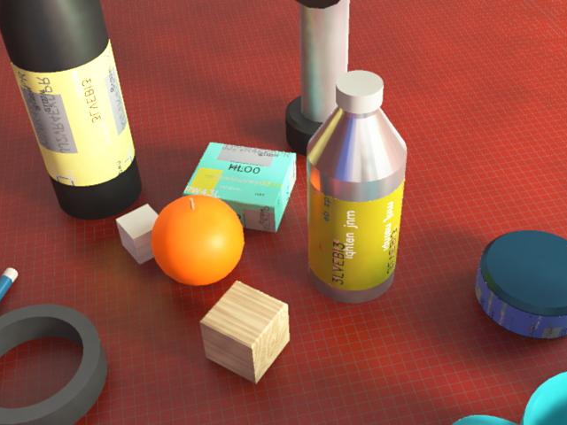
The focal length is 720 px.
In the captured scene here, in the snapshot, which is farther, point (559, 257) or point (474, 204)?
point (474, 204)

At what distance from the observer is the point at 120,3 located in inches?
36.53

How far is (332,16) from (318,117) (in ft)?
0.335

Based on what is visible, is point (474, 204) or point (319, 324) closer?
point (319, 324)

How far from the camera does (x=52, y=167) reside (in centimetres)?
59.8

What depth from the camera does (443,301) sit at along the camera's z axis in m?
0.549

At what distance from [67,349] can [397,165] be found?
27.5 cm

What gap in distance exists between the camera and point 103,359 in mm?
505

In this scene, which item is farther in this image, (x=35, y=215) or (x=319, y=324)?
(x=35, y=215)

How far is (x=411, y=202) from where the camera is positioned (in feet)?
2.072

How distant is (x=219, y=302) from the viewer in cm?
50.0

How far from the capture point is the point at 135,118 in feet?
2.427

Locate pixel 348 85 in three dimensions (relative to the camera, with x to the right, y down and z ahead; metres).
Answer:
(0.041, -0.081, 0.453)

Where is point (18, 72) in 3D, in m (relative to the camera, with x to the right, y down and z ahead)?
(-0.199, -0.105, 0.538)

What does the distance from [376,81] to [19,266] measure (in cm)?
33.5

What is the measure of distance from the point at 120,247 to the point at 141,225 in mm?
38

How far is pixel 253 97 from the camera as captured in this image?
2.491 feet
